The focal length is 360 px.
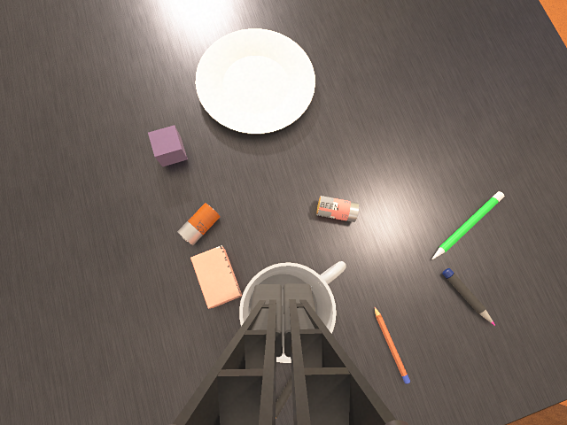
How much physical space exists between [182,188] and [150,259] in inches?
3.97

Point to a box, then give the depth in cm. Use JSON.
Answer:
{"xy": [216, 277], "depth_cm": 41.0}

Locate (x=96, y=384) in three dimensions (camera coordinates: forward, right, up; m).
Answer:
(0.411, -0.216, -0.199)

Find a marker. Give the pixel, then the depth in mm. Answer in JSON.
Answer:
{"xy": [467, 294], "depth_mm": 444}

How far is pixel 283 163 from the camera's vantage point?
488mm

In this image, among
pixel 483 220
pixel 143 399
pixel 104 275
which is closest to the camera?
pixel 143 399

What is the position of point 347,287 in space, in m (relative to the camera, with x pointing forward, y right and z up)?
(0.451, 0.081, -0.095)

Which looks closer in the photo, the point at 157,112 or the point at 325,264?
the point at 325,264

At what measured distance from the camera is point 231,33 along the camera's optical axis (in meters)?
0.516

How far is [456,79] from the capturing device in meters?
0.533

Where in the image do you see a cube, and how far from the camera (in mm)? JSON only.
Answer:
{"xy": [167, 146], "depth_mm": 449}

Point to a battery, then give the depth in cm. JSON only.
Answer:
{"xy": [337, 209], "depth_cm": 44.9}

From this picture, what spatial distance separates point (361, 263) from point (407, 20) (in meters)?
0.388

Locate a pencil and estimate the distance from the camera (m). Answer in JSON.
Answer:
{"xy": [392, 347], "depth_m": 0.429}

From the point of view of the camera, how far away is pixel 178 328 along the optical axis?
43.0cm

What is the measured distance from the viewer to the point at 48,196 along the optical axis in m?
0.462

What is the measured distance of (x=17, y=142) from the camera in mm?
478

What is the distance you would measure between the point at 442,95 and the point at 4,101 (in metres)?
0.621

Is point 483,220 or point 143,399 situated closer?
point 143,399

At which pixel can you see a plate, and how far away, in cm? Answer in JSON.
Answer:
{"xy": [255, 81], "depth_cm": 51.2}

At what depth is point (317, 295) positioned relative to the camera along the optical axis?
0.416 meters

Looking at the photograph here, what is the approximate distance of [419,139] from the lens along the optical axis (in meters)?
0.506

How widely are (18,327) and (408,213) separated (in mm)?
505
